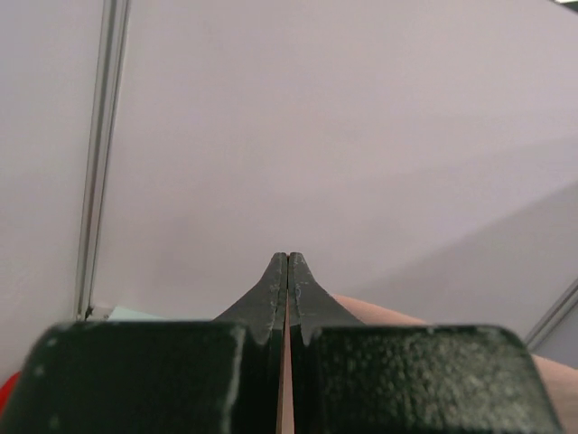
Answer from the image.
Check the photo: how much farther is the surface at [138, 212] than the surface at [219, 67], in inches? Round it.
5 in
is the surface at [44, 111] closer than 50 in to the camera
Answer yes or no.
yes
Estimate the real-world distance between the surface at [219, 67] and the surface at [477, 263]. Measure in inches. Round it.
29 in
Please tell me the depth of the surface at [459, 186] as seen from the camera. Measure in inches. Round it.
30 in
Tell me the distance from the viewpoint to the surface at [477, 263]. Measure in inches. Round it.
34 in
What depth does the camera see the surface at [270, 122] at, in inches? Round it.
27 in
